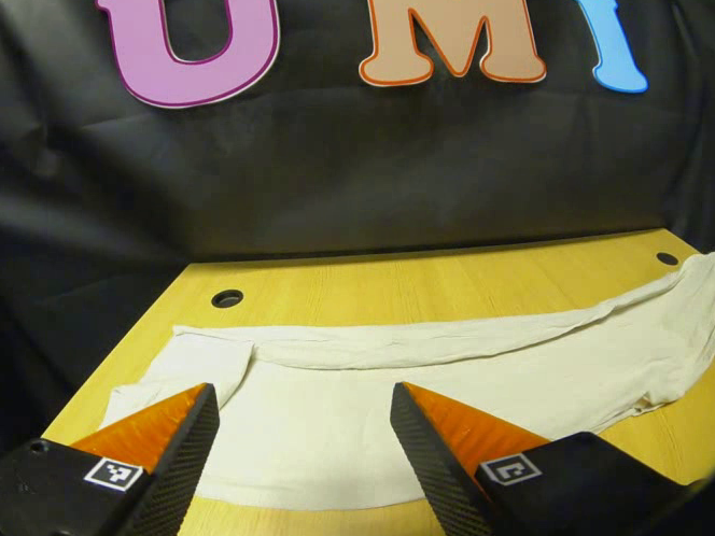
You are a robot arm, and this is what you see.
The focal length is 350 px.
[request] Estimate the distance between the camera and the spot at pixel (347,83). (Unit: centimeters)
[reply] Maybe 42.4 cm.
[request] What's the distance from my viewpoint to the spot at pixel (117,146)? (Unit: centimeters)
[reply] The camera is 42.2 cm from the spot at pixel (117,146).
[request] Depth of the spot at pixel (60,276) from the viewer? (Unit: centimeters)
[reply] Around 50.9 cm.
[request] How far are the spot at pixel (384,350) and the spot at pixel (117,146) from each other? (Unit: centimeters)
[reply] Around 52.8 cm, point to point.
